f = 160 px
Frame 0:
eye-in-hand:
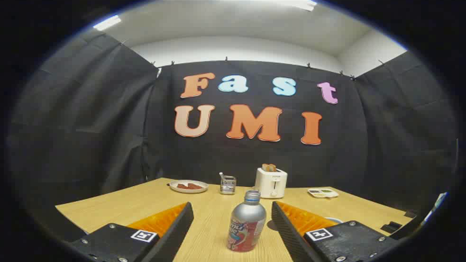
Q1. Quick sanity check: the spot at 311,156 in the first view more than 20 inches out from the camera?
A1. yes

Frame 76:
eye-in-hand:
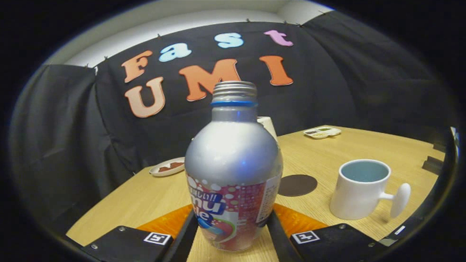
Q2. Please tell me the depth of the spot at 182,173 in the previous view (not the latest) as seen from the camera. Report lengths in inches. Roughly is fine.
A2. 36 inches, roughly.

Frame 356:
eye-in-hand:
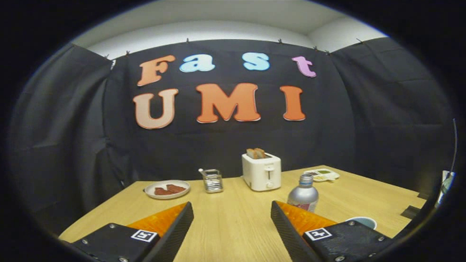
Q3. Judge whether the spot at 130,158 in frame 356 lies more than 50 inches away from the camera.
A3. no

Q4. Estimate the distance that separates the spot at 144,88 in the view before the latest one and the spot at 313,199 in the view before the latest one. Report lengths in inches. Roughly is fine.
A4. About 37 inches apart.

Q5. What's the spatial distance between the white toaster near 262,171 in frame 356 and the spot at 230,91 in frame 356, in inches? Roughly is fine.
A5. Around 20 inches.

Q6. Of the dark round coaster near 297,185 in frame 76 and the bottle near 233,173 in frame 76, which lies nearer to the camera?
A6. That would be the bottle.

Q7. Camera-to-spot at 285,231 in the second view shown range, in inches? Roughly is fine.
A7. 3 inches or so.

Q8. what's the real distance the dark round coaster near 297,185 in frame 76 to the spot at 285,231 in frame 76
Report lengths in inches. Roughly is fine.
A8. Looks like 9 inches.

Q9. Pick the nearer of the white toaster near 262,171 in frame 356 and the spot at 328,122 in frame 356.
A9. The white toaster near 262,171 in frame 356 sits closer.

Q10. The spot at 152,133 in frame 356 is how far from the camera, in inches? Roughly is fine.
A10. Maybe 30 inches.

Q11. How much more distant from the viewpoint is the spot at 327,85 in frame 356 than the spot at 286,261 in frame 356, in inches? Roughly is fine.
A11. Estimated 28 inches.

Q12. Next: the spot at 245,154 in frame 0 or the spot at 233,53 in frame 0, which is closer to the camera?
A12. The spot at 245,154 in frame 0, by the look of it.

